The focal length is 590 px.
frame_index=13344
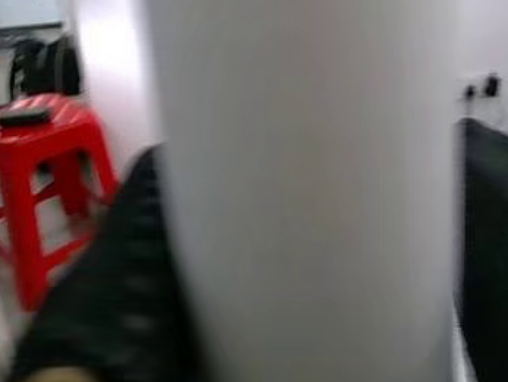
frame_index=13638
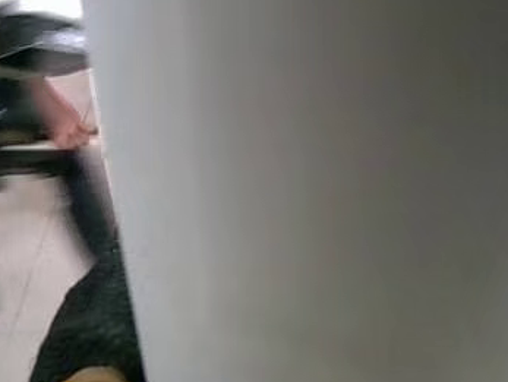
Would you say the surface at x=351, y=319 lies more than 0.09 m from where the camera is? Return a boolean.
False
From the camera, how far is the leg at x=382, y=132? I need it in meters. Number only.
0.05
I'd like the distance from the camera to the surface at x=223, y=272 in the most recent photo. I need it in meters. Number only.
0.06
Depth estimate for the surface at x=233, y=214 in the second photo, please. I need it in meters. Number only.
0.05
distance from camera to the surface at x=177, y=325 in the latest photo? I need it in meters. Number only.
0.06
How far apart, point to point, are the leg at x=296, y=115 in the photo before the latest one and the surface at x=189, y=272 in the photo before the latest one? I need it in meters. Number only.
0.02
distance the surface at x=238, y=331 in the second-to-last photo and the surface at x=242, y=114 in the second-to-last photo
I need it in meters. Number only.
0.02
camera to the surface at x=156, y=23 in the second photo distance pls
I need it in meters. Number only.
0.05
